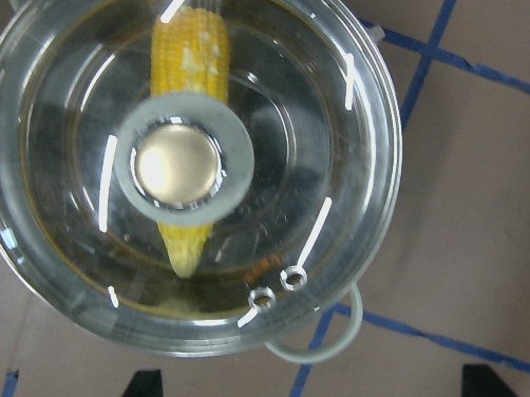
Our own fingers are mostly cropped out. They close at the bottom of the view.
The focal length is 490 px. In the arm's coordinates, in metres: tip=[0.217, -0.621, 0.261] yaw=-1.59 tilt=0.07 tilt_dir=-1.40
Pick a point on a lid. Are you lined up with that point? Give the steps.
Lid: pixel (187, 142)
Spot straight below the gripper: (272, 254)
Error right in the picture ≈ -0.044 m
Error up in the picture ≈ 0.080 m
Picture right, in the arm's axes = (cos(yaw), sin(yaw)) = (cos(-1.59), sin(-1.59)) = (-0.019, -1.000)
Picture up, in the arm's axes = (-sin(yaw), cos(yaw)) = (1.000, -0.019)
Move = error right · picture right + error up · picture up = -0.044 · (-0.019, -1.000) + 0.080 · (1.000, -0.019) = (0.081, 0.042) m
Goal = tip + move = (0.217, -0.621) + (0.081, 0.042) = (0.298, -0.579) m
Distance to move = √(0.081² + 0.042²) = 0.091 m
Lined up (within 0.02 m)? 0.091 ≥ 0.02, so no
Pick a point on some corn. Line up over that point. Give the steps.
Corn: pixel (189, 46)
Spot straight below the gripper: (272, 254)
Error right in the picture ≈ -0.050 m
Error up in the picture ≈ 0.141 m
Picture right, in the arm's axes = (cos(yaw), sin(yaw)) = (cos(-1.59), sin(-1.59)) = (-0.019, -1.000)
Picture up, in the arm's axes = (-sin(yaw), cos(yaw)) = (1.000, -0.019)
Move = error right · picture right + error up · picture up = -0.050 · (-0.019, -1.000) + 0.141 · (1.000, -0.019) = (0.142, 0.047) m
Goal = tip + move = (0.217, -0.621) + (0.142, 0.047) = (0.359, -0.574) m
Distance to move = √(0.142² + 0.047²) = 0.150 m
Lined up before the move (within 0.02 m)? 0.150 ≥ 0.02, so no
